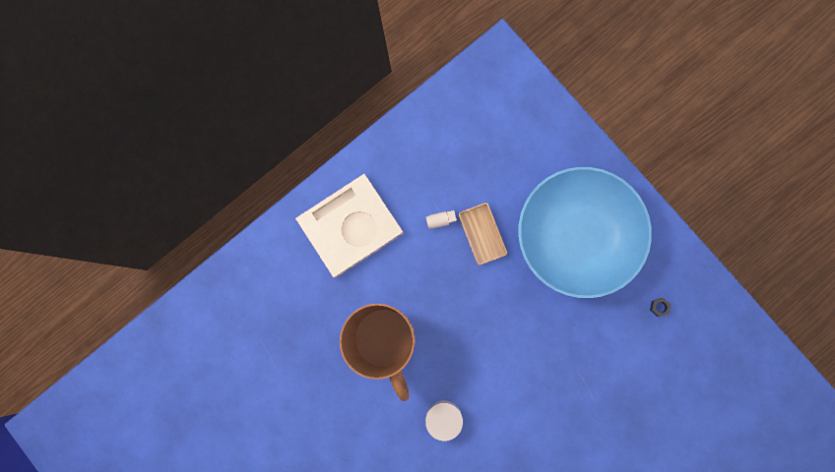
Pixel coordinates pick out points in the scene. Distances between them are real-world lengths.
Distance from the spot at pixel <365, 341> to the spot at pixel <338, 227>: 0.136 meters
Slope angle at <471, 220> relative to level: 0°
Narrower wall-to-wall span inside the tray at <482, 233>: 0.033 meters
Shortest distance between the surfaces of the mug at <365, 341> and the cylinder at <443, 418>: 0.033 meters
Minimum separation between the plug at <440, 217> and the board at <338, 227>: 0.030 meters
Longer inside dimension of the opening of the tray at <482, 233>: 0.062 meters
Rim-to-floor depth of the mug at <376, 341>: 0.090 meters
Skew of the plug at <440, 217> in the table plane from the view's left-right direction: 14°
